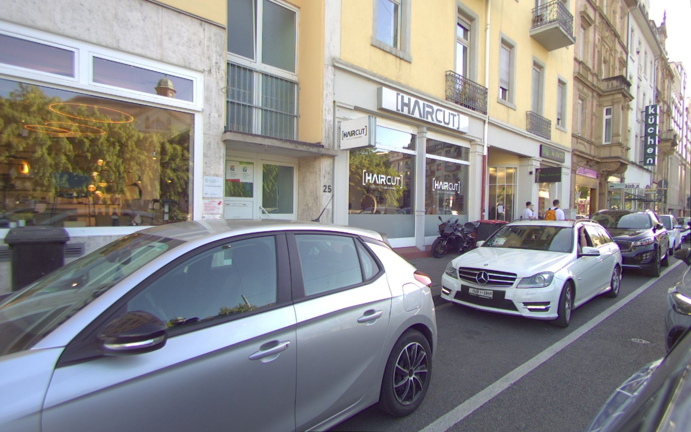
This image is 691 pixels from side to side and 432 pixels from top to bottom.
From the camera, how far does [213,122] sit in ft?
20.0

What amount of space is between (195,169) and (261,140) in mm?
1249

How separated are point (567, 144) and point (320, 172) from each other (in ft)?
49.3

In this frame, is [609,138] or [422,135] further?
[609,138]

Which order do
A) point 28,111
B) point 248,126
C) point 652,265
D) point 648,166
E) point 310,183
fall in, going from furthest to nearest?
point 648,166, point 28,111, point 652,265, point 310,183, point 248,126

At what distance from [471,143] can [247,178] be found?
8009 millimetres

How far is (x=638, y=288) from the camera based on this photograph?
23.8 feet

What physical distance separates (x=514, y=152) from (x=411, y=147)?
7.64m

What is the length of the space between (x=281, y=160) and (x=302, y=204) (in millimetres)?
1067

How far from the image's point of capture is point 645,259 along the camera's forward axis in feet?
28.2

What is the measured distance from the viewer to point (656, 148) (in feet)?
94.1

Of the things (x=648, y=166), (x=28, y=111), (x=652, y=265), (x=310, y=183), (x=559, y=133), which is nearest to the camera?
(x=310, y=183)

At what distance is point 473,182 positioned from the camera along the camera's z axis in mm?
12109

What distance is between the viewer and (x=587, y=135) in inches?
755

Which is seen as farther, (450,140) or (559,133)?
(559,133)

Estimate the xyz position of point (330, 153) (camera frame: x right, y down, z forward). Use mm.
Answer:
(-223, -1235, 7817)

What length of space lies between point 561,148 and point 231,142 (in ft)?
52.9

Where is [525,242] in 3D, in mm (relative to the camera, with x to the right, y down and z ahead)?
(3465, 561, 6700)

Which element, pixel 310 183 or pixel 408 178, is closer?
pixel 310 183

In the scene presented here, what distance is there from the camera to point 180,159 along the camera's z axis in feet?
23.4

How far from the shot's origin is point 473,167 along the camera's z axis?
1211 cm

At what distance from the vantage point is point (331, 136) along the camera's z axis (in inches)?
307

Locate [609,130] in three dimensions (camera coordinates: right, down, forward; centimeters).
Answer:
(1680, -489, 2231)
